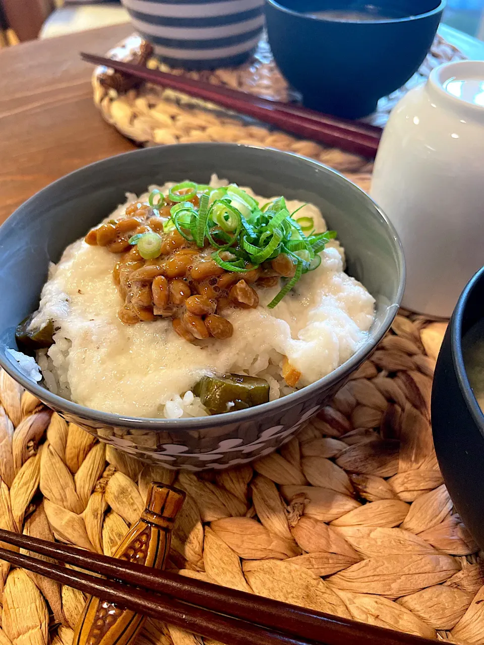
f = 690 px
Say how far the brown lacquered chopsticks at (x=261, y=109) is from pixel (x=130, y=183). It's about 11.5 centimeters.
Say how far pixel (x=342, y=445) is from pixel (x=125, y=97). It's about 28.0 centimeters.
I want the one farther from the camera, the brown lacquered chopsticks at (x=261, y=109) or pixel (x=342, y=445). The brown lacquered chopsticks at (x=261, y=109) is further away.
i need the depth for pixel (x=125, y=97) Close to 44.1 centimeters.
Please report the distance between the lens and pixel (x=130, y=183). Its depth is about 32.7 centimeters.
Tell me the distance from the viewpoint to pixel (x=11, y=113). 45.9 centimeters from the camera.
